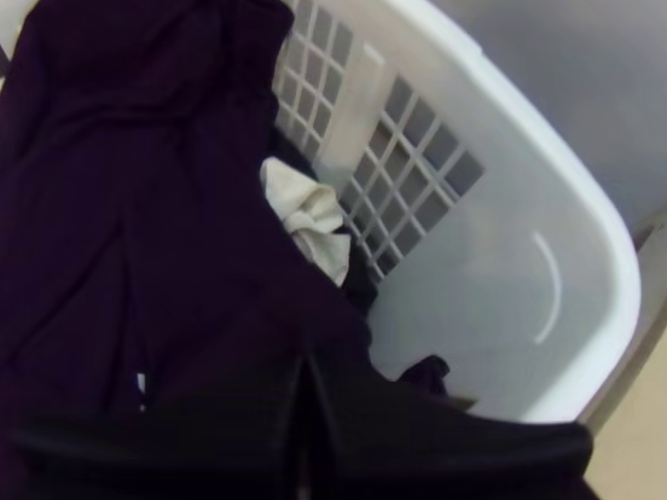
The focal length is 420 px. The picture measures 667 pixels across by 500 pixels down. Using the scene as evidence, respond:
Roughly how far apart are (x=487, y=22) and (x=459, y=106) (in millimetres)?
265

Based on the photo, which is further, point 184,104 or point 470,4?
point 470,4

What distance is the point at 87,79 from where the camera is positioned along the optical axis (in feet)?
0.814

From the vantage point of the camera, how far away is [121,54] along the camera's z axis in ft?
0.802

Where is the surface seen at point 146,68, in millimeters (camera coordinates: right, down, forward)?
(-132, -132, 257)

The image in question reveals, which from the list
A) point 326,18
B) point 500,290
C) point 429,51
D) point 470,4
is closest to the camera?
point 429,51

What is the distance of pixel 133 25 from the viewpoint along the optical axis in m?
0.234

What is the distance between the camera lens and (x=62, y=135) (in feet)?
0.815

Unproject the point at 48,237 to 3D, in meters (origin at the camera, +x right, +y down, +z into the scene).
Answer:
(-0.187, -0.009, 0.229)

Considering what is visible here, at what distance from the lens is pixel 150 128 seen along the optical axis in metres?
0.271

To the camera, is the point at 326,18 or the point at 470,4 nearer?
the point at 326,18

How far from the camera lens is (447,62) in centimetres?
19.5

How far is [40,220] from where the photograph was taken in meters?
0.231

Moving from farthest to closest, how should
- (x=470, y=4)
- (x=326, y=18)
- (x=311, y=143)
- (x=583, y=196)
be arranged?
(x=470, y=4)
(x=311, y=143)
(x=326, y=18)
(x=583, y=196)

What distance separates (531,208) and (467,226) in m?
0.049

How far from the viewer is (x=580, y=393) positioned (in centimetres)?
13.4

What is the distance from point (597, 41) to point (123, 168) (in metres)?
0.412

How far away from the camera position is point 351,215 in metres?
0.345

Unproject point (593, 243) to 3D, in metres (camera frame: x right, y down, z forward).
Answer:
(0.124, -0.003, 0.170)

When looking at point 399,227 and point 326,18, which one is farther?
point 399,227

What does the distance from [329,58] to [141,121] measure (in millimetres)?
141

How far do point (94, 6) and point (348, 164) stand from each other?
225mm
